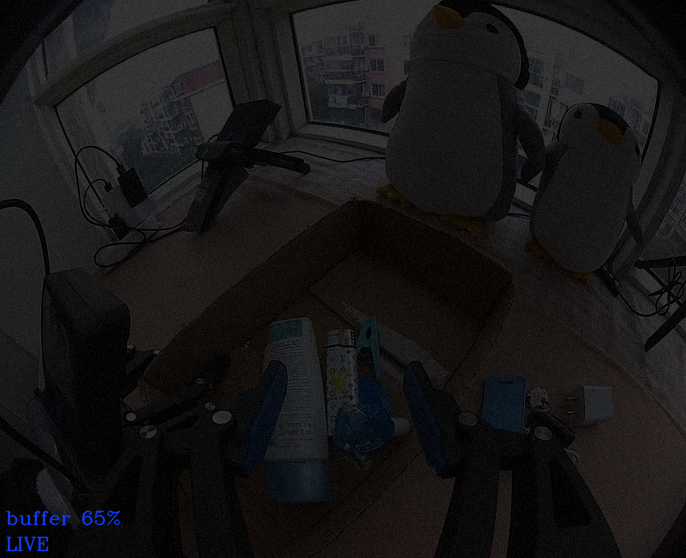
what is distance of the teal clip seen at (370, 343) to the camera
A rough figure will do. about 203 mm
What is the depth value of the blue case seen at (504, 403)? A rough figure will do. about 168 mm
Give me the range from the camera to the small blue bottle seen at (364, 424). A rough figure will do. about 158 mm
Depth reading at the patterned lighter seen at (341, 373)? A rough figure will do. about 181 mm
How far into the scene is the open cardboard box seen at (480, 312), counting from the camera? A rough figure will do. about 214 mm
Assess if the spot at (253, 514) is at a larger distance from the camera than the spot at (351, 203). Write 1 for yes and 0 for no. 0
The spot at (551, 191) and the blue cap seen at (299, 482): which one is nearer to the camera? the blue cap seen at (299, 482)
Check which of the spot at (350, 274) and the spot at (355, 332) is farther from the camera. the spot at (350, 274)
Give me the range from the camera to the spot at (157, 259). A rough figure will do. about 323 mm
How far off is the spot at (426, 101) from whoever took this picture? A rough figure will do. about 218 mm
